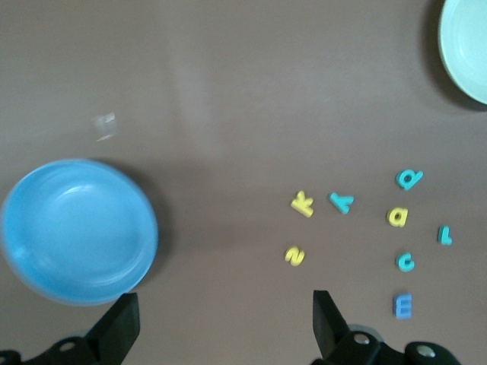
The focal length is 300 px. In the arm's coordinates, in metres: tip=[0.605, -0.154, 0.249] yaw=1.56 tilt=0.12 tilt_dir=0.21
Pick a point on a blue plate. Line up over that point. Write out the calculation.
Blue plate: at (80, 224)
Going straight down, the gripper lands at: (233, 193)
Gap right in the image ≈ -0.212 m
Gap up in the image ≈ -0.037 m
Image right, in the arm's axes = (cos(yaw), sin(yaw)) = (cos(1.56), sin(1.56)) = (0.011, 1.000)
Image up, in the arm's axes = (-sin(yaw), cos(yaw)) = (-1.000, 0.011)
Move = gap right × image right + gap up × image up = -0.212 × (0.011, 1.000) + (-0.037) × (-1.000, 0.011) = (0.035, -0.212) m
Goal = tip + move = (0.605, -0.154) + (0.035, -0.212) = (0.640, -0.366) m
Length of the move = √(0.035² + (-0.212)²) = 0.215 m
Lined up before moving (within 0.02 m)? 0.215 ≥ 0.02, so no
